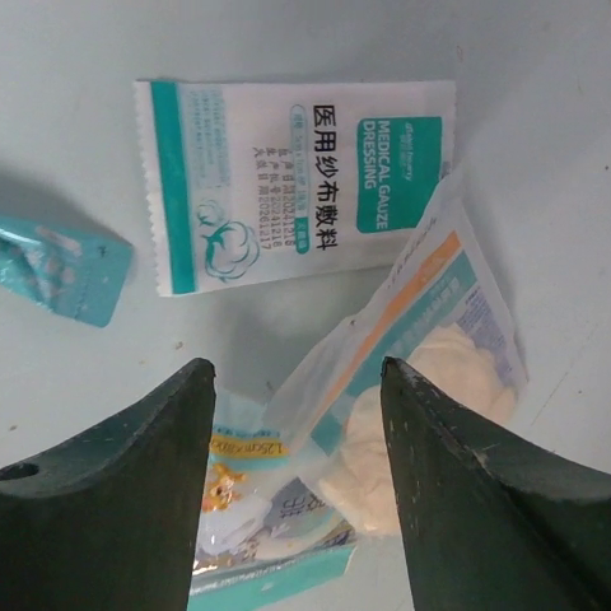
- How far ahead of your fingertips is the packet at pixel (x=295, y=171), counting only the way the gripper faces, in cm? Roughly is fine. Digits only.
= 6
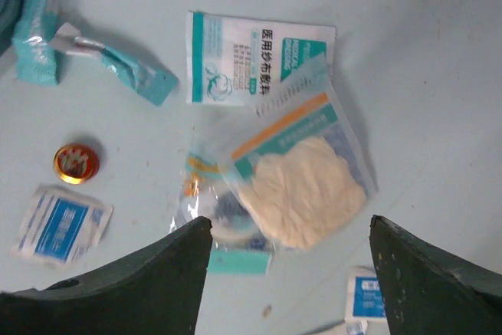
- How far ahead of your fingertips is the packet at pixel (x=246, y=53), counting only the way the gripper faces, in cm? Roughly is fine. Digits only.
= 13
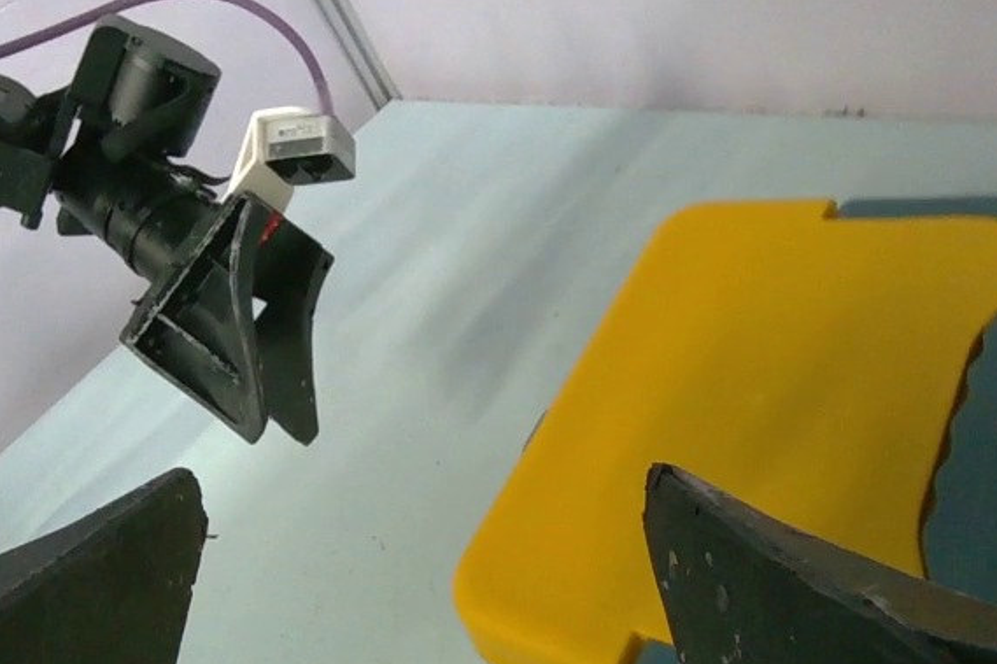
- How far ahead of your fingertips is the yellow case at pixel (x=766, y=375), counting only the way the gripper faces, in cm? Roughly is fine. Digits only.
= 8
